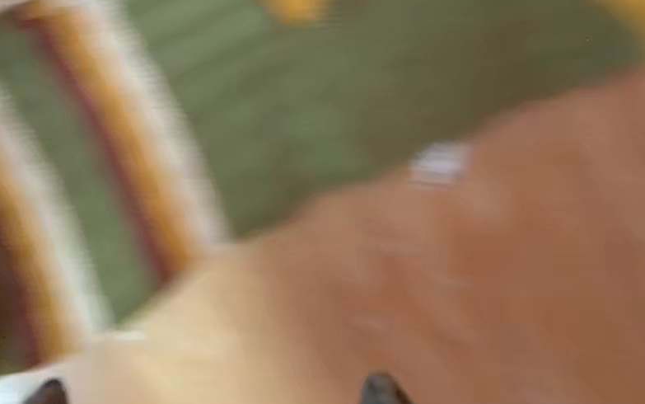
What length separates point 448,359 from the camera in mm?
224

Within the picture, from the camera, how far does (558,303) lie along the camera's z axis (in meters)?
0.235

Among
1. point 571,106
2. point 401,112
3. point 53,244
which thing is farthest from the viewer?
point 571,106

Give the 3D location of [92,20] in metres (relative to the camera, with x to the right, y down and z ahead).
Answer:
(-0.079, -0.058, 0.174)

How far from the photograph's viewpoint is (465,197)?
0.724 ft

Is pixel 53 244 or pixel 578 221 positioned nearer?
pixel 53 244

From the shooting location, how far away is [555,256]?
233 millimetres

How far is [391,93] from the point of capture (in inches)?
8.21

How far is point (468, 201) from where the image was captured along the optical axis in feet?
0.726

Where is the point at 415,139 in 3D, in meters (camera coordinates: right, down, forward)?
(0.032, -0.023, 0.213)

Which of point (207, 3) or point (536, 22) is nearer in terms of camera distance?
point (207, 3)

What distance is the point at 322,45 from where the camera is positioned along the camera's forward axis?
199 mm

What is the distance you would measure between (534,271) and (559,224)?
0.019 meters

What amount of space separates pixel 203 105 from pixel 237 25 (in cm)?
3.0

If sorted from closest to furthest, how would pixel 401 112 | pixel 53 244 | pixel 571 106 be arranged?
pixel 53 244 → pixel 401 112 → pixel 571 106

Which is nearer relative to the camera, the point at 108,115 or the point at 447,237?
the point at 108,115

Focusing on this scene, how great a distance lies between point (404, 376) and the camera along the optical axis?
0.719ft

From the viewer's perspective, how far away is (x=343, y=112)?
204 millimetres

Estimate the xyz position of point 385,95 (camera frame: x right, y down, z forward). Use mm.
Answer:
(22, -38, 208)

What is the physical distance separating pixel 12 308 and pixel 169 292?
0.052 meters

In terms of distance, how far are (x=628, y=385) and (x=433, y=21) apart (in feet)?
0.477

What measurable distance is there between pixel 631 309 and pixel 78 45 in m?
0.224
